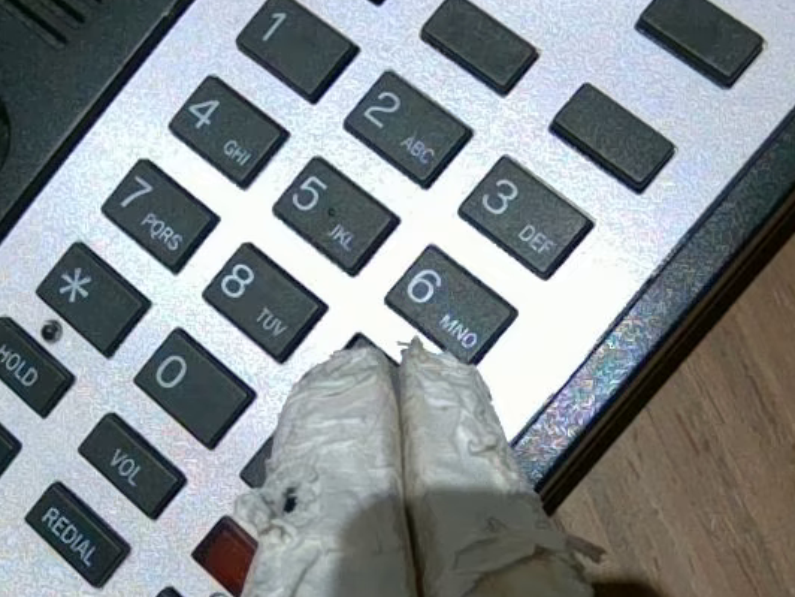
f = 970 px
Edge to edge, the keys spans one centimetre.
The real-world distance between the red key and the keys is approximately five centimetres.
